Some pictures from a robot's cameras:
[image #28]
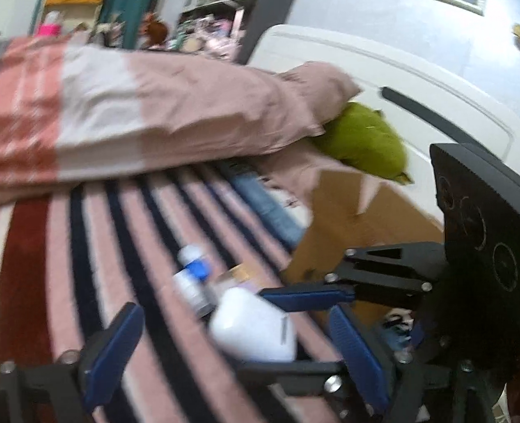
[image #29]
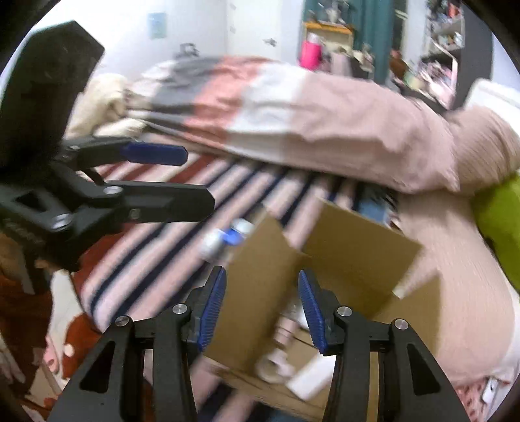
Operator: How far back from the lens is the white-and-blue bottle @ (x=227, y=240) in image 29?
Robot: About 35.7 centimeters.
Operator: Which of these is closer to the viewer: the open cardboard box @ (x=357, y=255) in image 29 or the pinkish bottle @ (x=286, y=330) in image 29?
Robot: The closer one is the open cardboard box.
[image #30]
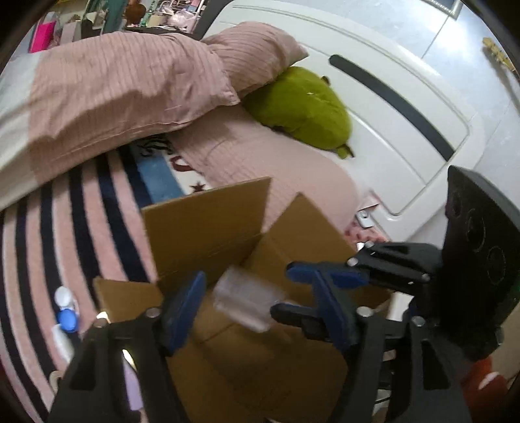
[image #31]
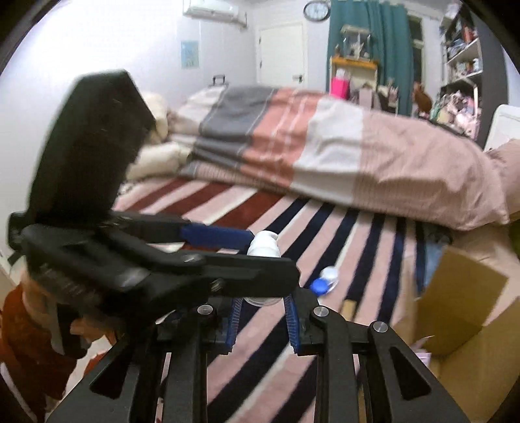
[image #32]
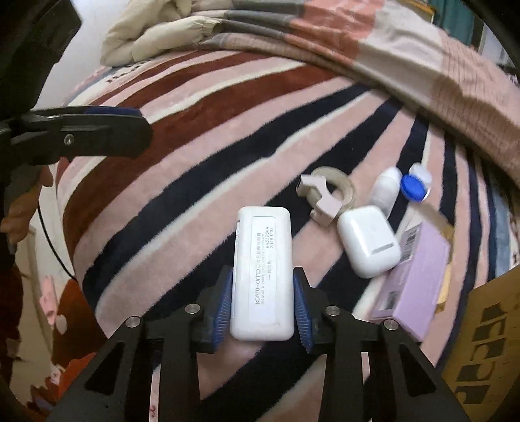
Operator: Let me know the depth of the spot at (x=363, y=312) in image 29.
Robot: 23.4 centimeters, roughly.
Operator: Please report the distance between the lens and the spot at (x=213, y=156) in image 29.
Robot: Roughly 57.1 centimeters.
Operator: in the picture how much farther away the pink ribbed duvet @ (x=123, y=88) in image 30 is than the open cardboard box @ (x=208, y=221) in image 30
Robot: by 6.2 centimeters
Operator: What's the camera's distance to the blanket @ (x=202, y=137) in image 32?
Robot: It's 18.7 centimeters away.
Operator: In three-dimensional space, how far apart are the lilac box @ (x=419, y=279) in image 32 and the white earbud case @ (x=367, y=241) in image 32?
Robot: approx 4.8 centimeters
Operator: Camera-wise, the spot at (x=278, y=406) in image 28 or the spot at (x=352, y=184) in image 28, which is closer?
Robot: The spot at (x=278, y=406) in image 28 is nearer the lens.
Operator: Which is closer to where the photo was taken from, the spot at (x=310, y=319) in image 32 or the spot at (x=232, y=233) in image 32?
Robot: The spot at (x=310, y=319) in image 32 is closest.
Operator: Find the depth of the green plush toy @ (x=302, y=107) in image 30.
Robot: The green plush toy @ (x=302, y=107) in image 30 sits about 46.3 centimeters away.
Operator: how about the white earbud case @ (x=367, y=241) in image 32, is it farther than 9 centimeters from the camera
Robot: Yes
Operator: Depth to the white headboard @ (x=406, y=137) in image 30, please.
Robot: It's 45.3 centimeters away.
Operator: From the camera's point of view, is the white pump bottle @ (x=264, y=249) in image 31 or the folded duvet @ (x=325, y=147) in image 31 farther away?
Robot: The folded duvet, by depth.
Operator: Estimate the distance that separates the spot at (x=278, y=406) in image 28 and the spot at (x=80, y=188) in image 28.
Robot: About 46.5 centimeters, straight-line.
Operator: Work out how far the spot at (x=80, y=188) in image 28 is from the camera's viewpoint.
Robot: 37.9 centimeters.
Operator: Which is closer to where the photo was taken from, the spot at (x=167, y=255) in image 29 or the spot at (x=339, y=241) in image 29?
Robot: The spot at (x=339, y=241) in image 29, by the look of it.
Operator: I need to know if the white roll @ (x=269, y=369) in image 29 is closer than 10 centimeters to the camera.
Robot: No
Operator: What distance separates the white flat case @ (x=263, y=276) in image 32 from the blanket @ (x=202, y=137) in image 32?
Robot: They're about 15.3 centimeters apart.
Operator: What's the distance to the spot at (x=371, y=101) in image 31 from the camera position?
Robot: Approximately 178.4 centimeters.
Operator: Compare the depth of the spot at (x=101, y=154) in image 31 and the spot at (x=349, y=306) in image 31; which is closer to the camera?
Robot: It's the spot at (x=101, y=154) in image 31.
